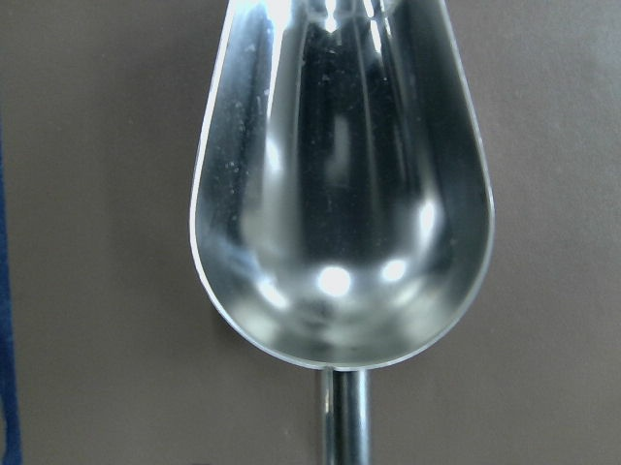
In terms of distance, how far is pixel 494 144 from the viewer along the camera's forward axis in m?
0.18

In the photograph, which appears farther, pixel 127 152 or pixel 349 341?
pixel 127 152

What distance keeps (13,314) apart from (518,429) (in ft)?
0.74

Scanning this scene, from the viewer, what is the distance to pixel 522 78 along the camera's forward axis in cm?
18.3

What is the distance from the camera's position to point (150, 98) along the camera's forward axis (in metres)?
0.18

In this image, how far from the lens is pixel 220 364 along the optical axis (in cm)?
19.3

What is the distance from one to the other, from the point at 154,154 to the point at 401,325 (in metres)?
0.12

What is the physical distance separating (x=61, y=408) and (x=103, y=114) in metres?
0.13

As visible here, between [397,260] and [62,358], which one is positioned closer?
[397,260]

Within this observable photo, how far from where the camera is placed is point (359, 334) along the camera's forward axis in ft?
0.52

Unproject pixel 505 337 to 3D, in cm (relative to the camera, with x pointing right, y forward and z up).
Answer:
(8.3, 19.2, -4.6)

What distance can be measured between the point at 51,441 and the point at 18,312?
0.194 ft

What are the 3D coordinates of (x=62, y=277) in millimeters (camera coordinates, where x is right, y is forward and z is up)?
(-106, 191, -20)

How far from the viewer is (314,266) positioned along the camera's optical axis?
17.3 cm

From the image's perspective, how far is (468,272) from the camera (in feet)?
0.54

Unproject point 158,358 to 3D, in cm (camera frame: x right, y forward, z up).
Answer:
(-6.6, 19.4, -5.5)

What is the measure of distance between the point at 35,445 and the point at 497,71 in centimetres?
25.5

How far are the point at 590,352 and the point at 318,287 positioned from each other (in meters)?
0.12

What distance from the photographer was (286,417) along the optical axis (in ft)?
0.64

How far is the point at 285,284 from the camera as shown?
0.17 meters

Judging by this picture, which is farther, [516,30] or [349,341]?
[516,30]
